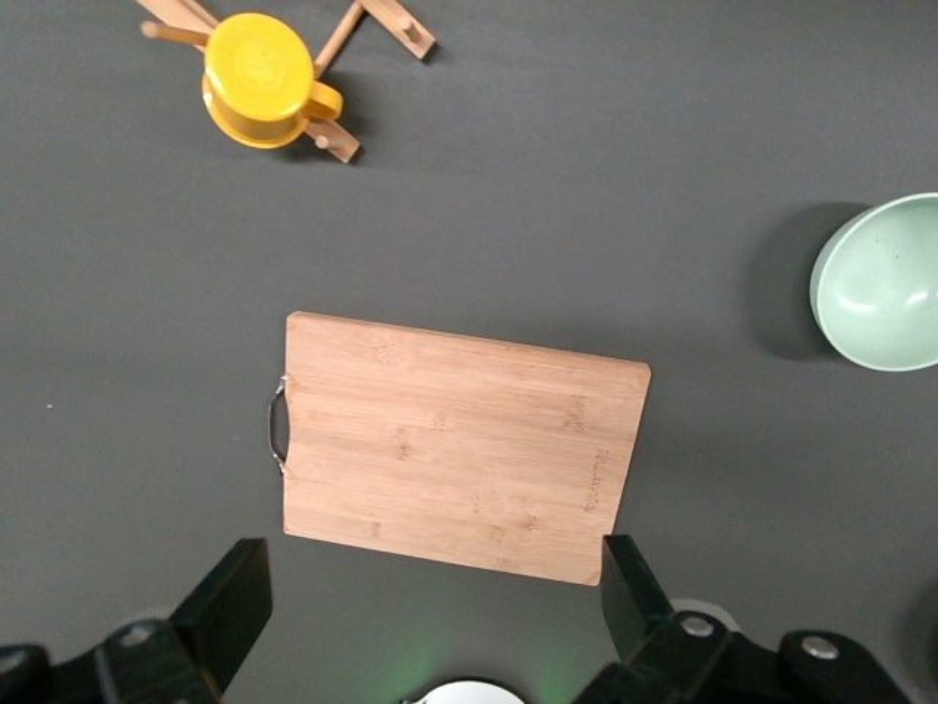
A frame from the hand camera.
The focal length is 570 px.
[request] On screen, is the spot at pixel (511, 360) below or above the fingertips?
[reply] above
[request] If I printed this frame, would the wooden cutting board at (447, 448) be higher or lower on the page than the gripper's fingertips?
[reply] higher
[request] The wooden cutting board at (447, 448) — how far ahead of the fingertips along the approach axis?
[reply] around 37.3 centimetres
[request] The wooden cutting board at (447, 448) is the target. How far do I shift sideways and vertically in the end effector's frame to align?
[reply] left: 1.5 centimetres; down: 5.6 centimetres
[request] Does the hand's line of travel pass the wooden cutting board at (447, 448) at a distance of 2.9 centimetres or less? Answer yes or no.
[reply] no
